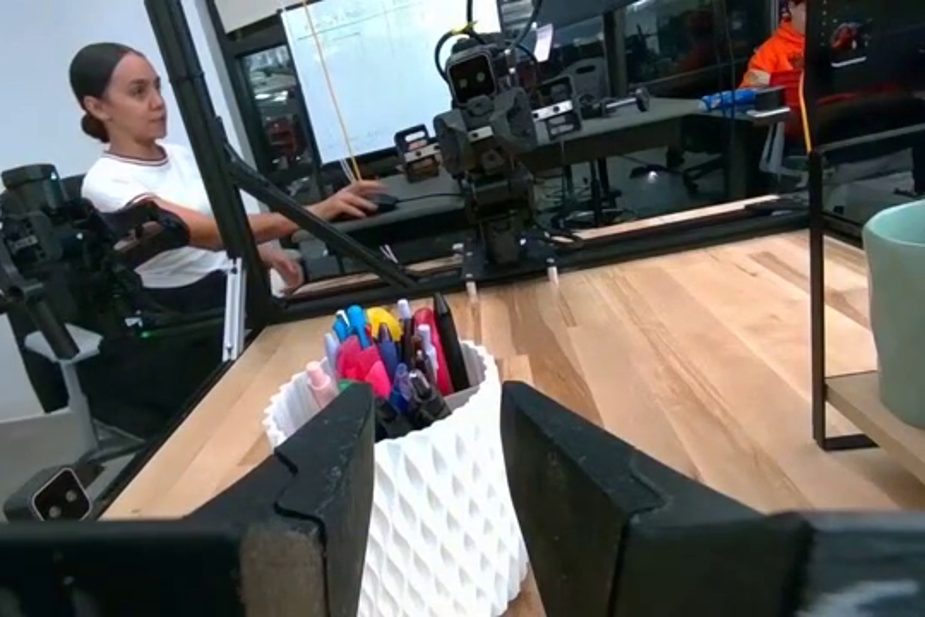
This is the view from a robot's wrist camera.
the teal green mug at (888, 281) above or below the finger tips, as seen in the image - Above.
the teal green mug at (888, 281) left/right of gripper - Right.
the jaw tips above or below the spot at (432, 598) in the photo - Above.
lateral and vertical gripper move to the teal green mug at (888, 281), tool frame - Right 22 cm, down 2 cm.
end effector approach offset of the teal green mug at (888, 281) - 15 cm.
